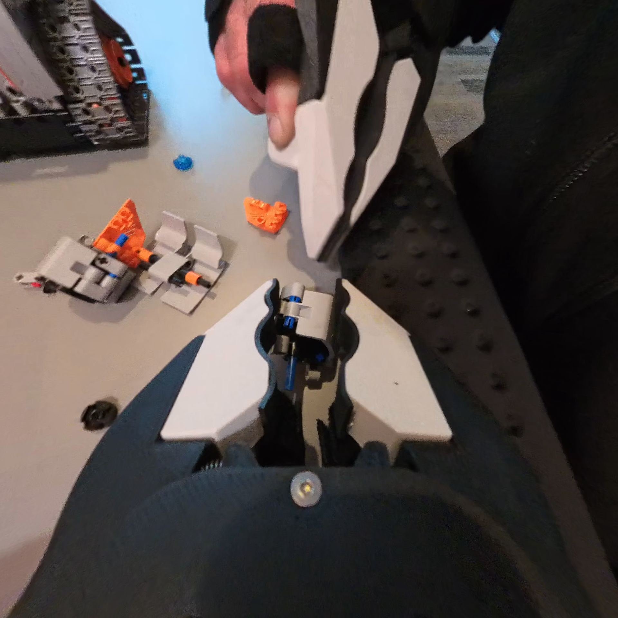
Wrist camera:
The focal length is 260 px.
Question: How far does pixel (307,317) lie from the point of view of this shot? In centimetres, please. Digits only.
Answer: 12.7

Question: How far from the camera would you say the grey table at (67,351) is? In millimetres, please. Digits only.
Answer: 160

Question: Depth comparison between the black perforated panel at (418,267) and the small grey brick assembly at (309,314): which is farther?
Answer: black perforated panel

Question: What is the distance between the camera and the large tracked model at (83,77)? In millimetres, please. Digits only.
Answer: 194

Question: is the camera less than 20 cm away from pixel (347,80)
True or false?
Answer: true

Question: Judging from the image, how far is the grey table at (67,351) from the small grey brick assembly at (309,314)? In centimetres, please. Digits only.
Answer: 15.5

